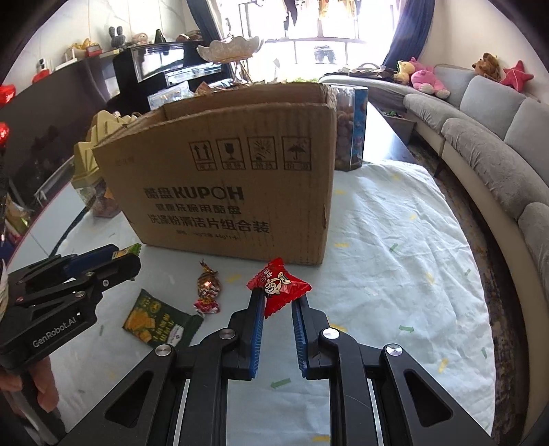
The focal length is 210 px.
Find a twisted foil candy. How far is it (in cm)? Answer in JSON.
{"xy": [208, 288], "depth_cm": 18.2}
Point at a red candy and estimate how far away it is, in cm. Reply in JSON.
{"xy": [278, 286], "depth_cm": 10.4}
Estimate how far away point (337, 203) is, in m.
0.269
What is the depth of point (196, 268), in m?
0.217
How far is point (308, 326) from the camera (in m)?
0.078
